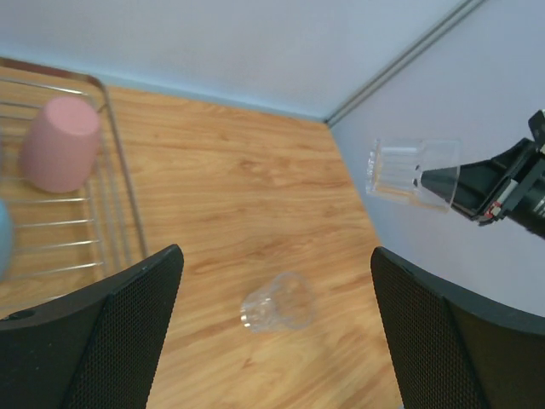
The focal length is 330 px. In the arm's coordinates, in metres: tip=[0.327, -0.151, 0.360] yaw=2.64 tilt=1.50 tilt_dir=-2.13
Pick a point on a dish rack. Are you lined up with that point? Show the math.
Dish rack: at (74, 238)
Going straight down, the gripper lands at: (94, 364)
Offset right in the picture ≈ -0.067 m
Offset up in the picture ≈ 0.140 m
Picture right, in the arm's axes = (cos(yaw), sin(yaw)) = (cos(2.64), sin(2.64)) = (-0.877, 0.481)
Picture up, in the arm's axes = (-sin(yaw), cos(yaw)) = (-0.481, -0.877)
Move = offset right × picture right + offset up × picture up = -0.067 × (-0.877, 0.481) + 0.140 × (-0.481, -0.877) = (-0.009, -0.155) m
Goal = tip + move = (0.327, -0.151) + (-0.009, -0.155) = (0.318, -0.306) m
Length of the move = √((-0.009)² + (-0.155)²) = 0.155 m
Lined up (within 0.02 m)? 0.155 ≥ 0.02, so no
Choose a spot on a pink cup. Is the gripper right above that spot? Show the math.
Pink cup: at (60, 149)
Going straight down, the gripper lands at: (94, 364)
Offset right in the picture ≈ -0.115 m
Offset up in the picture ≈ 0.183 m
Picture right, in the arm's axes = (cos(yaw), sin(yaw)) = (cos(2.64), sin(2.64)) = (-0.877, 0.481)
Picture up, in the arm's axes = (-sin(yaw), cos(yaw)) = (-0.481, -0.877)
Move = offset right × picture right + offset up × picture up = -0.115 × (-0.877, 0.481) + 0.183 × (-0.481, -0.877) = (0.013, -0.216) m
Goal = tip + move = (0.327, -0.151) + (0.013, -0.216) = (0.340, -0.367) m
Length of the move = √(0.013² + (-0.216)²) = 0.216 m
Lined up (within 0.02 m)? 0.216 ≥ 0.02, so no
